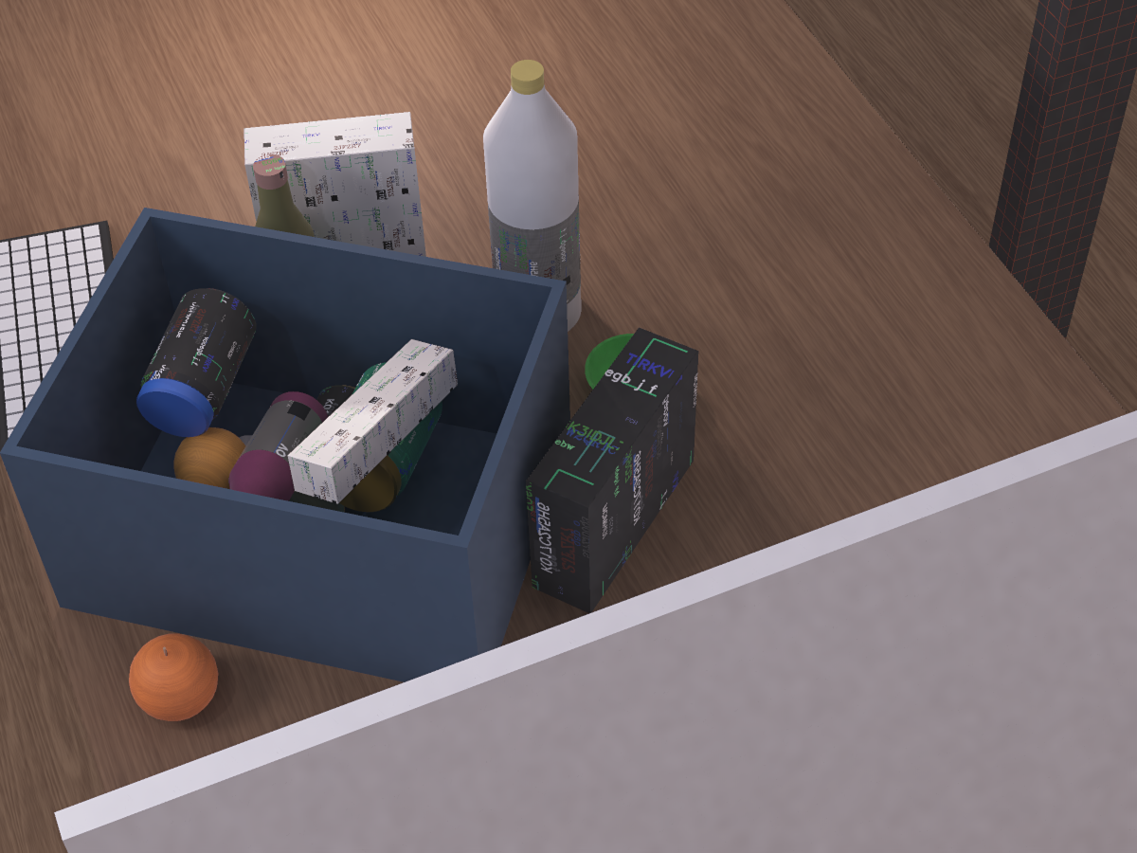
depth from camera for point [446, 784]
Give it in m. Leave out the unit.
1.25
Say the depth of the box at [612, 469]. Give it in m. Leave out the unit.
1.62
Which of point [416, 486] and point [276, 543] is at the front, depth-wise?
point [276, 543]
